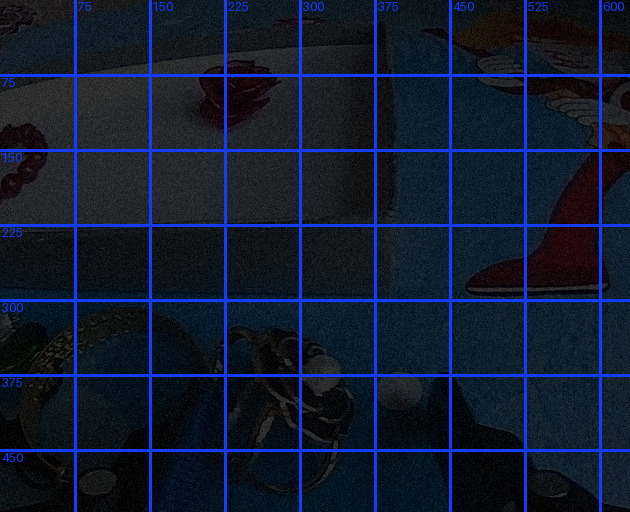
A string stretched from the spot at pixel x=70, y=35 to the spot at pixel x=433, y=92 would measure 38 cm.
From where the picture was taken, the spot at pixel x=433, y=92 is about 26 cm away.
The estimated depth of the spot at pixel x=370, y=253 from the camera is 15 cm.
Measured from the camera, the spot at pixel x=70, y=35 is 44 cm away.
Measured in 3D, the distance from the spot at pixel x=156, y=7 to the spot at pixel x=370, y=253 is 45 cm.
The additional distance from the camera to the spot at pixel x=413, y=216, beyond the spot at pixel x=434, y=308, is 3 cm.
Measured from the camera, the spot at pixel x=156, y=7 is 47 cm away.
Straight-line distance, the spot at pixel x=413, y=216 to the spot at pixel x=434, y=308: 5 cm.
